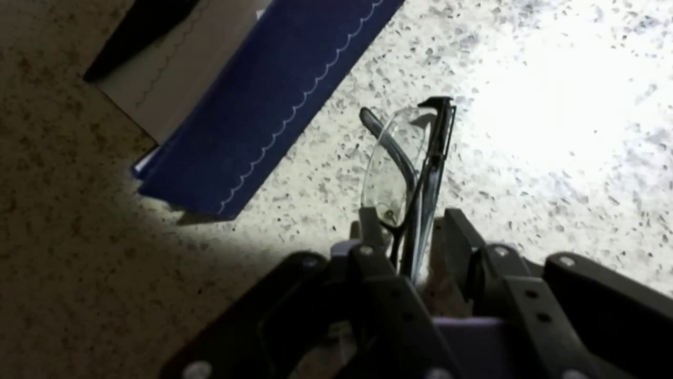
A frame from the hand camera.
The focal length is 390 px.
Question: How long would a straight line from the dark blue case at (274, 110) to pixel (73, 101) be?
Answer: 14 centimetres.

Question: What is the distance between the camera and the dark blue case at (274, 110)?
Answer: 17 centimetres.

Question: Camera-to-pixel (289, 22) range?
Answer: 15 centimetres.

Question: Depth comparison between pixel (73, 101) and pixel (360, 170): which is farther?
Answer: Pixel (73, 101).

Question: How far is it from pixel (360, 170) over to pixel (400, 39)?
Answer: 7 centimetres.

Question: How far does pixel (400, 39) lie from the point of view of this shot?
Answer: 19 centimetres.

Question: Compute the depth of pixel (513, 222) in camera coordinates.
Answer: 17 centimetres.

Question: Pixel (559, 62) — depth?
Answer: 17 centimetres.

